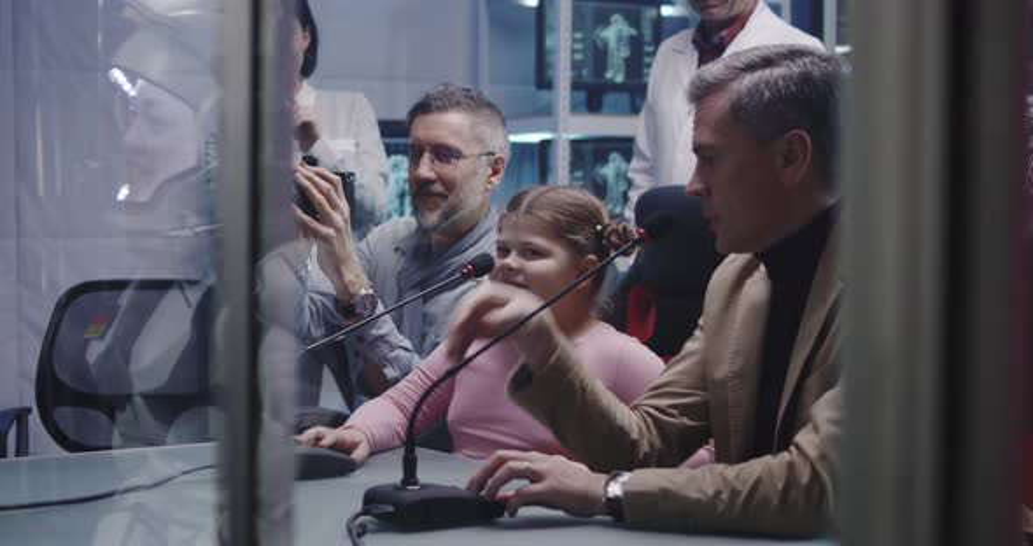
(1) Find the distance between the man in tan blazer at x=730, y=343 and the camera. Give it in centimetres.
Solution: Around 269 cm.
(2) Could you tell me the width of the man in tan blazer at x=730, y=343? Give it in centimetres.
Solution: Around 46 cm.
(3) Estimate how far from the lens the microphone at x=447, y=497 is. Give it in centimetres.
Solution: Around 255 cm.
